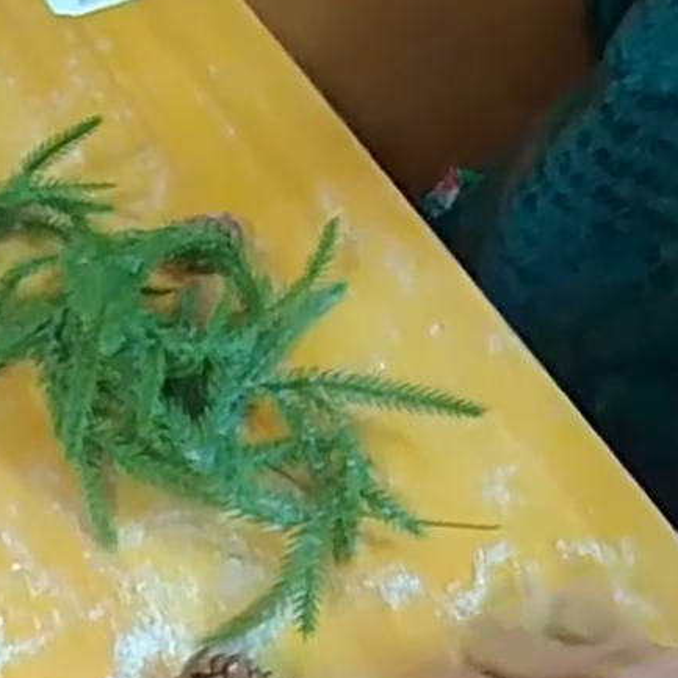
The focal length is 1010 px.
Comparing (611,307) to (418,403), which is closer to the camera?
(418,403)

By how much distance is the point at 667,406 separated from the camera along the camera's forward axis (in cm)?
60.5

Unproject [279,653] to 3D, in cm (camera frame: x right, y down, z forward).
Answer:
(-1.9, 10.3, 32.9)

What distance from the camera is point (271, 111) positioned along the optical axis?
475mm

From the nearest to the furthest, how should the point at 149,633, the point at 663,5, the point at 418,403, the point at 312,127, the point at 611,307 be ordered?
1. the point at 149,633
2. the point at 418,403
3. the point at 663,5
4. the point at 312,127
5. the point at 611,307

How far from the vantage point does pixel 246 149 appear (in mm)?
463

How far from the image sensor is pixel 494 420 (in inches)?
15.12

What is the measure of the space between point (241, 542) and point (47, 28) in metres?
0.30

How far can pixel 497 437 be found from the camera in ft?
1.25

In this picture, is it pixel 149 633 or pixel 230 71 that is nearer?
pixel 149 633

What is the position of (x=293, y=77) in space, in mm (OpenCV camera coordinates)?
(-22, -126, 489)

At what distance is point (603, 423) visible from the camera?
63.3cm

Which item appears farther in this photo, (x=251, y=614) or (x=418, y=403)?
(x=418, y=403)

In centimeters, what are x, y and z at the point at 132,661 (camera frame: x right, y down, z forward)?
(-6.7, 10.4, 32.3)

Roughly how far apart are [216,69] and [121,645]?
0.930 ft

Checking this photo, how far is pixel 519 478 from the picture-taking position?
372 mm

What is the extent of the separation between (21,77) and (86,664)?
291 mm

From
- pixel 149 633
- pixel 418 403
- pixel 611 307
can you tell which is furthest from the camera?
pixel 611 307

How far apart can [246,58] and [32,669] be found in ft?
1.00

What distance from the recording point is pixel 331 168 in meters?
0.46

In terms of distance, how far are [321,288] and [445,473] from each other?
0.09 meters

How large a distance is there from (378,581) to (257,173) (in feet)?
0.65

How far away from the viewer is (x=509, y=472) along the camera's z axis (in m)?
0.37
